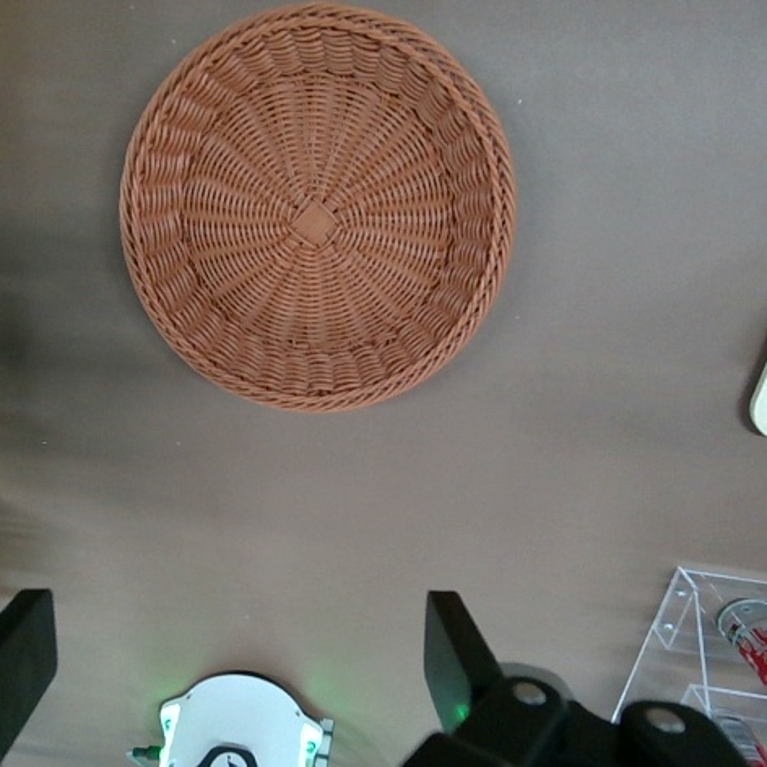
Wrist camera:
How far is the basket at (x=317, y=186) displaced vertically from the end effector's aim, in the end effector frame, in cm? 16.2 up
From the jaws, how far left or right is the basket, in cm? 3.4 to the right
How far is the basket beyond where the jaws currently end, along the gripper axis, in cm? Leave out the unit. 36.3
